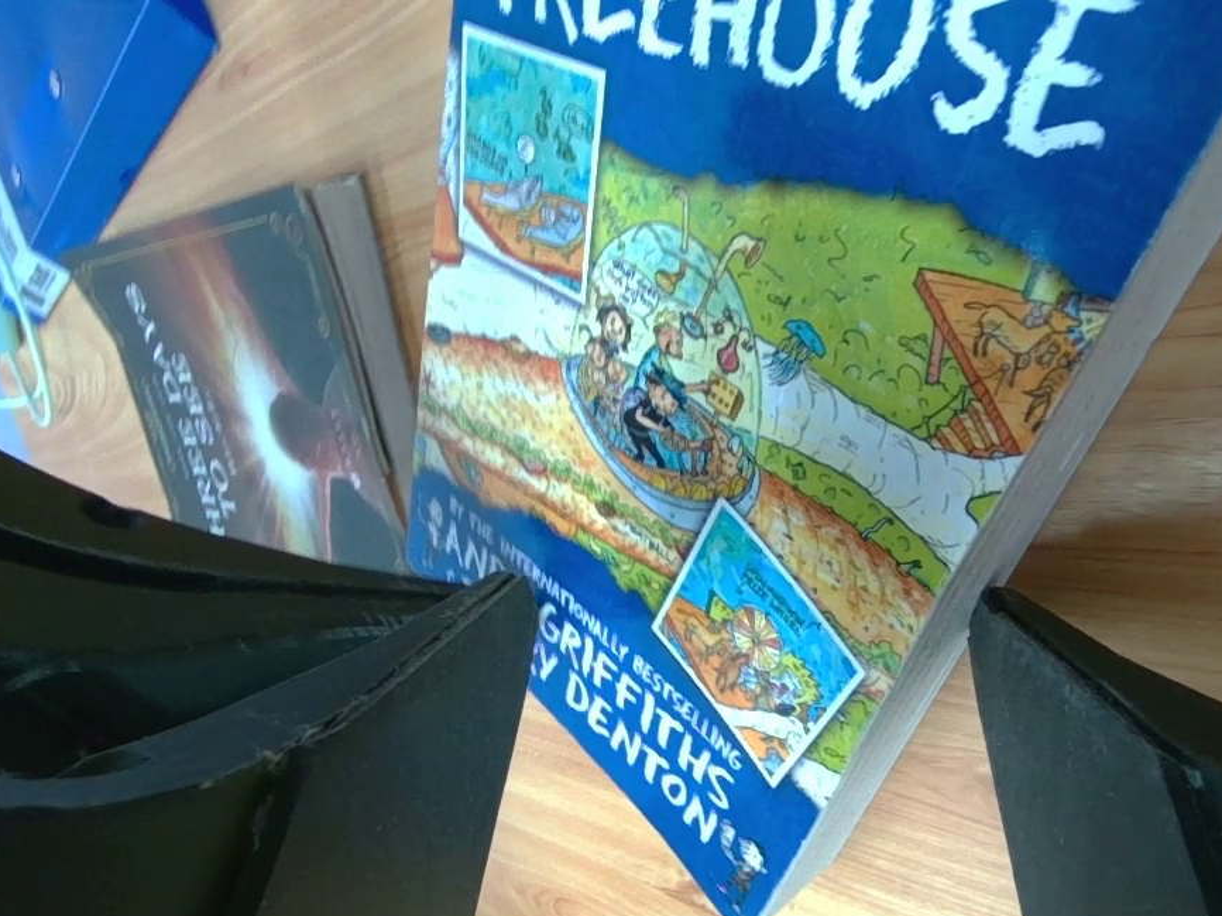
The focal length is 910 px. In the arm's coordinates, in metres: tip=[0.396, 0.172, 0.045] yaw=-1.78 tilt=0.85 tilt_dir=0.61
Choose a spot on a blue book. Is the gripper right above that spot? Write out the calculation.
Blue book: at (833, 223)
Going straight down, the gripper lands at: (751, 605)
Gap right in the image ~ 0.017 m
Gap up in the image ~ 0.061 m
Image right, in the arm's axes = (cos(yaw), sin(yaw)) = (cos(-1.78), sin(-1.78)) = (-0.208, -0.978)
Image up, in the arm's axes = (-sin(yaw), cos(yaw)) = (0.978, -0.208)
Move = gap right * image right + gap up * image up = 0.017 * (-0.208, -0.978) + 0.061 * (0.978, -0.208) = (0.056, -0.029) m
Goal = tip + move = (0.396, 0.172) + (0.056, -0.029) = (0.452, 0.143) m
Distance to move = sqrt(0.056**2 + (-0.029)**2) = 0.063 m
Lined up (within 0.02 m)? 0.063 >= 0.02, so no
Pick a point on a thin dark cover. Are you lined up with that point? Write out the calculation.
Thin dark cover: at (212, 294)
Going straight down, the gripper lands at: (751, 605)
Gap right in the image ~ -0.234 m
Gap up in the image ~ 0.035 m
Image right, in the arm's axes = (cos(yaw), sin(yaw)) = (cos(-1.78), sin(-1.78)) = (-0.208, -0.978)
Image up, in the arm's axes = (-sin(yaw), cos(yaw)) = (0.978, -0.208)
Move = gap right * image right + gap up * image up = -0.234 * (-0.208, -0.978) + 0.035 * (0.978, -0.208) = (0.083, 0.222) m
Goal = tip + move = (0.396, 0.172) + (0.083, 0.222) = (0.479, 0.394) m
Distance to move = sqrt(0.083**2 + 0.222**2) = 0.237 m
Lined up (within 0.02 m)? 0.237 >= 0.02, so no
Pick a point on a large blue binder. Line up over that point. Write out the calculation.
Large blue binder: at (61, 75)
Going straight down, the gripper lands at: (751, 605)
Gap right in the image ~ -0.328 m
Gap up in the image ~ 0.107 m
Image right, in the arm's axes = (cos(yaw), sin(yaw)) = (cos(-1.78), sin(-1.78)) = (-0.208, -0.978)
Image up, in the arm's axes = (-sin(yaw), cos(yaw)) = (0.978, -0.208)
Move = gap right * image right + gap up * image up = -0.328 * (-0.208, -0.978) + 0.107 * (0.978, -0.208) = (0.173, 0.299) m
Goal = tip + move = (0.396, 0.172) + (0.173, 0.299) = (0.569, 0.471) m
Distance to move = sqrt(0.173**2 + 0.299**2) = 0.345 m
Lined up already (within 0.02 m)? 0.345 >= 0.02, so no
